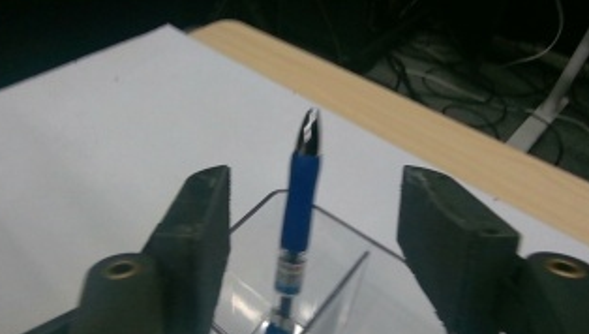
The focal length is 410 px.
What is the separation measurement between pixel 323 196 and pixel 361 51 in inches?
54.23

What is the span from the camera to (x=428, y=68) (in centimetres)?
163.0

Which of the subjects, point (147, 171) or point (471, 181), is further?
point (471, 181)

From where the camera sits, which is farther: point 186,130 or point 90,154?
point 186,130

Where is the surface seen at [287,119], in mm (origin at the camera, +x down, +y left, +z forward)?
(-42, 6, 363)

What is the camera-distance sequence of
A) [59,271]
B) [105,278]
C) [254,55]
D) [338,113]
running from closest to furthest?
[105,278]
[59,271]
[338,113]
[254,55]

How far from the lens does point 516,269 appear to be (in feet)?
0.233

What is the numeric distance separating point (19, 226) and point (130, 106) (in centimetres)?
14.3

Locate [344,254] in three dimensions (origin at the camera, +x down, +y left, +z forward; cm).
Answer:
(3.3, -1.9, 15.7)

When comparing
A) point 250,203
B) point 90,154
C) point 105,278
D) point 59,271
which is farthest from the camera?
point 90,154

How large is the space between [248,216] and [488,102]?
154.1 cm

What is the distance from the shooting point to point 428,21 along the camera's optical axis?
179.1 centimetres

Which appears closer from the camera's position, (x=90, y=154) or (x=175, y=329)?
(x=175, y=329)

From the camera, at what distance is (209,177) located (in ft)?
0.303

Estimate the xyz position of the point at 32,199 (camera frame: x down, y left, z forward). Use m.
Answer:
(0.023, 0.186, 0.281)

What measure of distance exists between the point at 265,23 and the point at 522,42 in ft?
3.062

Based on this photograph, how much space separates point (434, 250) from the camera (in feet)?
0.272

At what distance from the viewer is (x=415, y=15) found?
5.716 feet

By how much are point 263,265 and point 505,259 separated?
0.350ft

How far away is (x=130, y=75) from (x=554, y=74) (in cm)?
161.7

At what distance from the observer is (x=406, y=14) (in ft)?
5.720

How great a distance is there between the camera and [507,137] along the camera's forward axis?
1.359m

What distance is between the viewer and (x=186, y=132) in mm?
343
